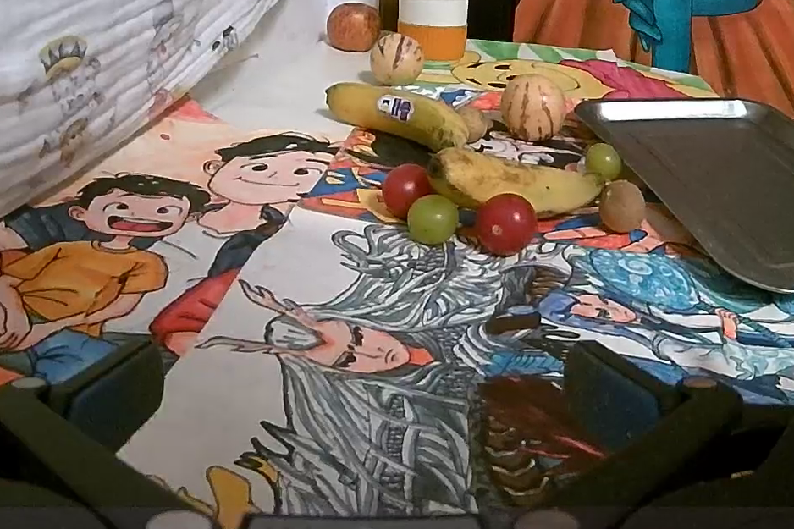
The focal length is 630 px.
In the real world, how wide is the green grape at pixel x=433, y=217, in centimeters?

About 2.6 cm across.

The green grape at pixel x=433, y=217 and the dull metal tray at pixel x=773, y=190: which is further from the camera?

It would be the dull metal tray.

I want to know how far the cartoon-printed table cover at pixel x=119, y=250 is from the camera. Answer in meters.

0.292 m, roughly.

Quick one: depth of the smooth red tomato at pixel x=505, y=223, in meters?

Maybe 0.296 m.

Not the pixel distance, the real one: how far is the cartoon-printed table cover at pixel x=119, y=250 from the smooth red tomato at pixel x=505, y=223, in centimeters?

Close to 18.8 cm.

